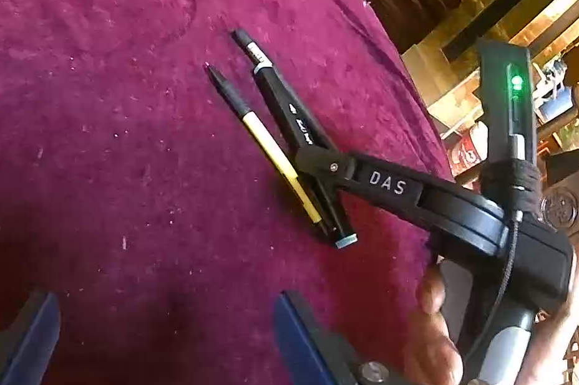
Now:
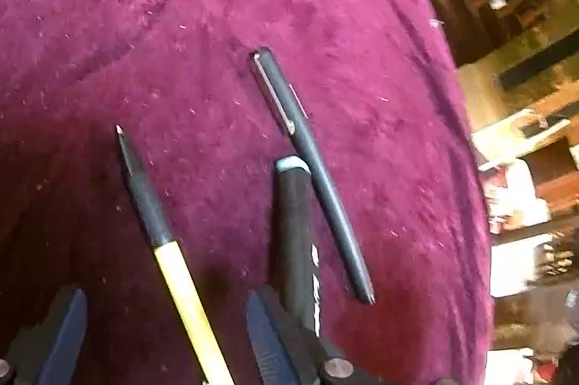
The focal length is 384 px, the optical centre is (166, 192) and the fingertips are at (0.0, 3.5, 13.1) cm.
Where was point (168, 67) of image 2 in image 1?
[209, 39]
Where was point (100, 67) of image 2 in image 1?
[175, 40]
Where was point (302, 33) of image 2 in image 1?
[275, 18]
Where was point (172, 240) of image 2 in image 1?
[249, 111]
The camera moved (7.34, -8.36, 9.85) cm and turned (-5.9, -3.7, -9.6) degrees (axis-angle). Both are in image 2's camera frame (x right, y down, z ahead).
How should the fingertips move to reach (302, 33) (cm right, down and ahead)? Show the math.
Match in image 1: (275, 18)
Lens distortion: too large to triangulate
Estimated depth ≈ 22.0 cm
Right of the camera ≈ 8.8 cm
Down from the camera ≈ -10.2 cm
Offset = (right, down, depth) - fingertips = (8.8, -10.2, 22.0) - (0.0, 3.5, 13.1) = (8.8, -13.7, 8.9) cm
Would the fingertips close on that exact spot? no
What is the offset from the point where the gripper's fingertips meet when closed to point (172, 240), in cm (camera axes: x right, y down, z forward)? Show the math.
Match in image 1: (249, 111)
Lens distortion: small
With the camera's turn undone = (249, 111) rotated by (5.9, 3.7, 9.6) degrees = (294, 85)
Parallax in y = 85 - 240 = -155 px
Pixels from centre = 85 - 192 = -107 px
Depth = (focal length · move down - pixels from centre · move ahead) / parallax = (384 · (-8.36) - (-107) · 9.85) / (-155) = (-3210.24 - (-1053.95)) / (-155) = -2156.29 / (-155) = 13.9 cm
Right of the camera = (x - centre x) · depth / focal length = (172 - 166) · 13.9 / 384 = 0.2 cm
Down from the camera = (y - centre y) · depth / focal length = (240 - 192) · 13.9 / 384 = 1.7 cm
Offset = (right, down, depth) - fingertips = (0.2, 1.7, 13.9) - (0.0, 3.5, 13.1) = (0.2, -1.8, 0.8) cm
Would the fingertips close on that exact spot? maybe
